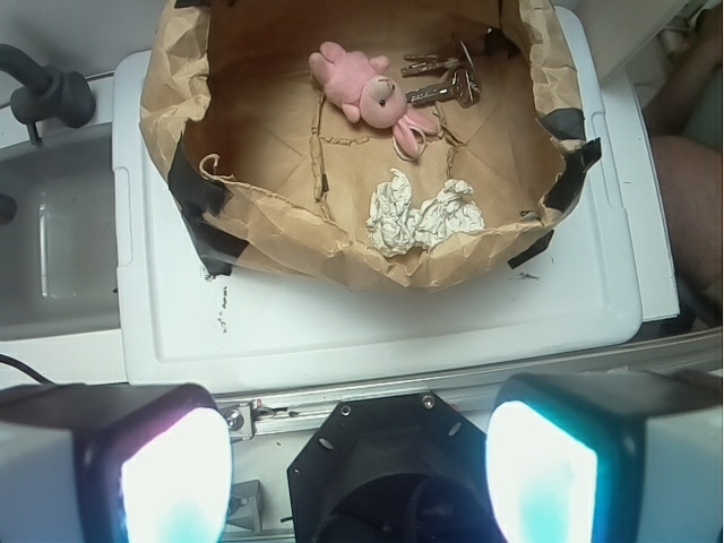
- From the spot at pixel x=194, y=327, how far is the white table near x=373, y=328 (mm)? Answer in JSON.
- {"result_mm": 141}
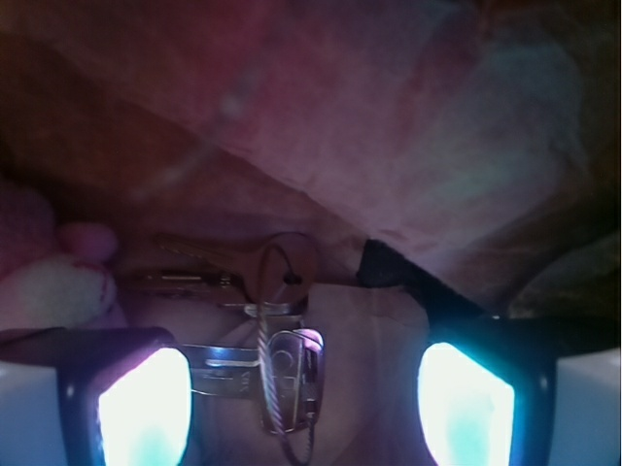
- From the silver keys near x=284, y=371, how far is the spot at pixel x=217, y=289 (mm)? Answer in JSON.
- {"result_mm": 29}
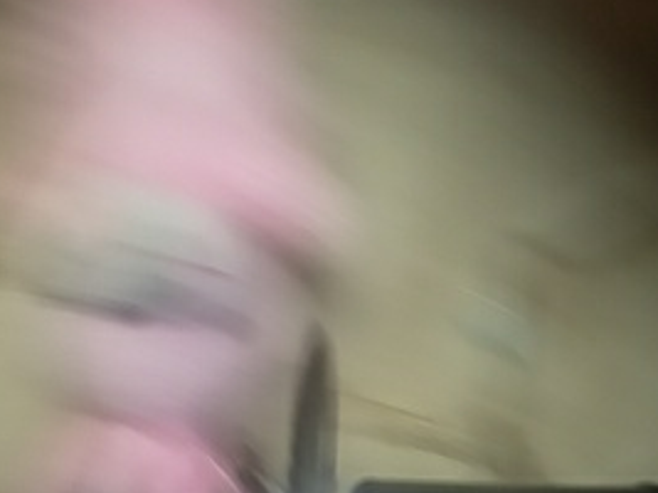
- From the spot at pixel x=518, y=378, how far is the spot at pixel x=432, y=6 (mm)? Answer in JSON.
- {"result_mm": 76}
